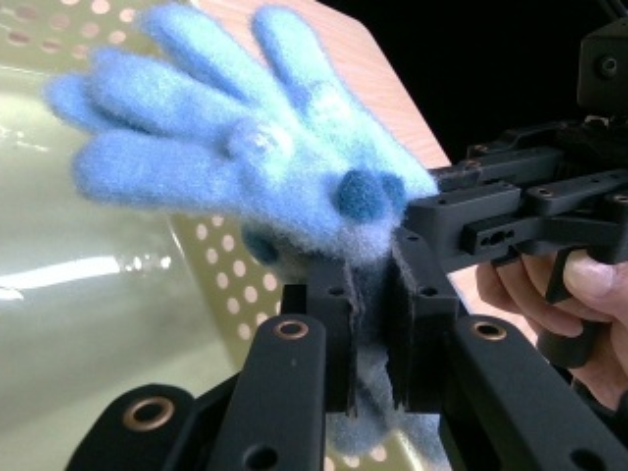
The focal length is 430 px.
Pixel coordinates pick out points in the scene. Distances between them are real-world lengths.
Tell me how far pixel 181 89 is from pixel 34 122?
183mm

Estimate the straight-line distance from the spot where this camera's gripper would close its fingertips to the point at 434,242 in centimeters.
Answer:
2.8

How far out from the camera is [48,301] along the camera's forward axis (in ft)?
0.634

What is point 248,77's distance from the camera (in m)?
0.100

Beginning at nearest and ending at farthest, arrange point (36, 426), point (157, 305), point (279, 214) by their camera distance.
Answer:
1. point (279, 214)
2. point (36, 426)
3. point (157, 305)

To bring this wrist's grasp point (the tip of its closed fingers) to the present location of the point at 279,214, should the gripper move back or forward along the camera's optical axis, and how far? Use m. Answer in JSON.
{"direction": "back", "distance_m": 0.024}

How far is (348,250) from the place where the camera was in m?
0.090

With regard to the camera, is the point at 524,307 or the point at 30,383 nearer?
the point at 30,383

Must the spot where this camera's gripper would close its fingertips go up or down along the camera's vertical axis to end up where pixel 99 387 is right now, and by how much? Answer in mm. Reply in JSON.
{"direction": "down", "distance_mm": 60}

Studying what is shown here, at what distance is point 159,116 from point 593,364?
0.230m

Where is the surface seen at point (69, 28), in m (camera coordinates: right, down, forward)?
(-0.129, -0.110, 0.228)

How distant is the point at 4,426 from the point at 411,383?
17.0 cm

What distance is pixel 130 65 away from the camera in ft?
0.295

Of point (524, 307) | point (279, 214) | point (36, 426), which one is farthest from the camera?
point (524, 307)

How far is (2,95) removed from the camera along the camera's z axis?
0.223m

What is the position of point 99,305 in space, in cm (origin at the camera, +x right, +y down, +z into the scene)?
(-10.3, 3.4, 20.7)

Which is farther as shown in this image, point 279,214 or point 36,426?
point 36,426

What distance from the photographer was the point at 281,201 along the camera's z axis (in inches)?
3.49

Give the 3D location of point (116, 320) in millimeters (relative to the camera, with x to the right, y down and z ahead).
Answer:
(-96, 42, 209)

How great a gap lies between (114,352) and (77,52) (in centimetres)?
16.8

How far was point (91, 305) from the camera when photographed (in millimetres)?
205

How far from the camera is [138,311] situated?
21.8 centimetres

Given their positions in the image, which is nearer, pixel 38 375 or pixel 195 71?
pixel 195 71

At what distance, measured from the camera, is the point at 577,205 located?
0.136m

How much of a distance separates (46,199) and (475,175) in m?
0.201

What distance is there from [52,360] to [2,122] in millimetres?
123

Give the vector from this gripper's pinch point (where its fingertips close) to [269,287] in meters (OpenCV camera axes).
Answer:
(-0.035, 0.018, 0.100)
